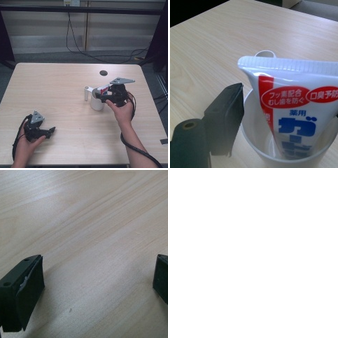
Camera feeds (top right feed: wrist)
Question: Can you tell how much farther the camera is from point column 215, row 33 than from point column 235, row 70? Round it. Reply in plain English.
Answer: 11 centimeters more distance.

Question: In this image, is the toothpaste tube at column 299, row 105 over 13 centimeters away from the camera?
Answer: No

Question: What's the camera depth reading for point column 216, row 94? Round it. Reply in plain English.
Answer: It's about 27 centimeters away.

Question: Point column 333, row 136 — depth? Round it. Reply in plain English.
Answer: 8 centimeters.

